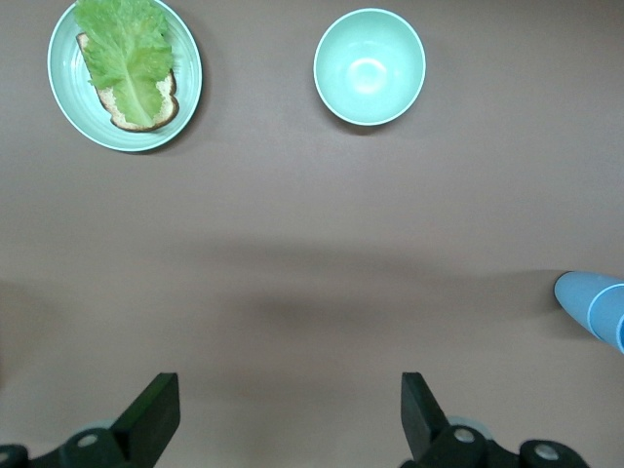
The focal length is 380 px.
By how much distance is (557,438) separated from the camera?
597 millimetres

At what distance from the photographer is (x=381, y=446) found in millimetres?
603

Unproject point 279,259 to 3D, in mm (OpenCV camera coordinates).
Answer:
(-52, 31, 551)

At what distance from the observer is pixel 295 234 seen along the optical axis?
0.544 metres

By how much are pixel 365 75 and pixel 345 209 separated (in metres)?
0.179

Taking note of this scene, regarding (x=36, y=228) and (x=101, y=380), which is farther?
(x=101, y=380)

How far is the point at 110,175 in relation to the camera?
53.3 centimetres

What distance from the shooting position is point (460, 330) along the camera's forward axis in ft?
1.860

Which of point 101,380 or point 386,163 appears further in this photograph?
point 101,380

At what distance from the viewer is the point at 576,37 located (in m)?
0.494

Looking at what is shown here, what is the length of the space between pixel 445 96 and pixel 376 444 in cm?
53.6

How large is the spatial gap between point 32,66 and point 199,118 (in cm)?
23.4

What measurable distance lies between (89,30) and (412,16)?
41.1 cm

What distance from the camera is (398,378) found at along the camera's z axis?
0.582 meters

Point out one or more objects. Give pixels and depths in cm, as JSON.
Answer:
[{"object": "green plate", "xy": [69, 107], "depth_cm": 49.7}, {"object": "pale green bowl", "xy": [370, 66], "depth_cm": 49.2}]

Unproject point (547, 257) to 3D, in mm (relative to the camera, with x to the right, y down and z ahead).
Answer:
(338, 29, 546)

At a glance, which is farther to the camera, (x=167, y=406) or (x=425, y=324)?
(x=425, y=324)

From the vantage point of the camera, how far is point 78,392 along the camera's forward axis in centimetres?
59.3
